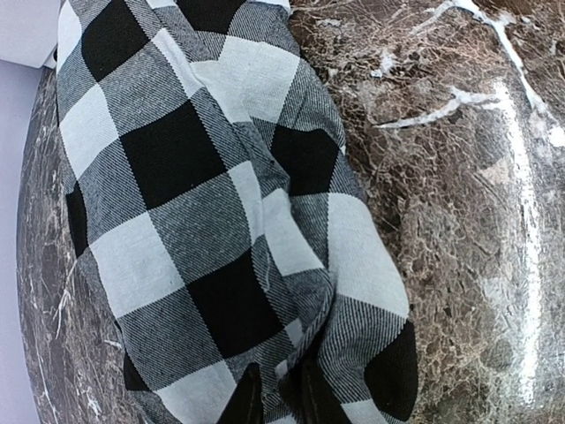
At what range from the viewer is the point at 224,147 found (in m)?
0.13

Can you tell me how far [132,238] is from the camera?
0.404ft

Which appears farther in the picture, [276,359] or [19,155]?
[19,155]

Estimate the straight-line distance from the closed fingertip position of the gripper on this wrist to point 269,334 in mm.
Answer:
26

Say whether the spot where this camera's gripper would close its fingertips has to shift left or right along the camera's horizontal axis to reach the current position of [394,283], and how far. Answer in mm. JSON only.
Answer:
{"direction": "right", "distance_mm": 38}

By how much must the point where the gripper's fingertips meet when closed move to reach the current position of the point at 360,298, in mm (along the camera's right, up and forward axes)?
(26, 26, 3)

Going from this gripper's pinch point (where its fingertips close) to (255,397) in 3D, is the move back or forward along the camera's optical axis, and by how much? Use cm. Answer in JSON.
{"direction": "back", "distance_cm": 2.4}

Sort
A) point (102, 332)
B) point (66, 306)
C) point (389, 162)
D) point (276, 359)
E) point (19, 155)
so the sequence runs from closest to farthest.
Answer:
1. point (276, 359)
2. point (389, 162)
3. point (102, 332)
4. point (66, 306)
5. point (19, 155)

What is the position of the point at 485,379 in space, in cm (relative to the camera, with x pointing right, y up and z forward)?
(9.9, -7.8, 10.3)

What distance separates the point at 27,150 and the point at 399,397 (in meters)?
0.55

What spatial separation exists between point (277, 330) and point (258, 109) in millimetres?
100

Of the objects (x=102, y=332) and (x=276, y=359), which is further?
(x=102, y=332)

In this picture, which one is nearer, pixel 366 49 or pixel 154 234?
pixel 154 234

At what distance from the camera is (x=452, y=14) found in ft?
0.40

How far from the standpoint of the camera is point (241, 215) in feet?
0.42

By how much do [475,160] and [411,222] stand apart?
0.04 metres

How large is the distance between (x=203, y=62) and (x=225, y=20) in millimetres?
31

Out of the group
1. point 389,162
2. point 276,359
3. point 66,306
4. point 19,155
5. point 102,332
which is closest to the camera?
point 276,359

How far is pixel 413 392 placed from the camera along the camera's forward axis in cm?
9.9

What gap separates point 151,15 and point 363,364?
0.18 metres

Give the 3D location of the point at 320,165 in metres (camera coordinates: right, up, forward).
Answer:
(0.019, 0.020, 0.126)

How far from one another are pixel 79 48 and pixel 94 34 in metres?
0.01

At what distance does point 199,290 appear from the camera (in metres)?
0.13

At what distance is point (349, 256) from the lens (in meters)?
0.10

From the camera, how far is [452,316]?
11.5 centimetres

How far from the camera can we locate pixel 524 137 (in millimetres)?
106

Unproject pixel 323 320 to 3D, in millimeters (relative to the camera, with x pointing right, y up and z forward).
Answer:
(16, -36, 98)
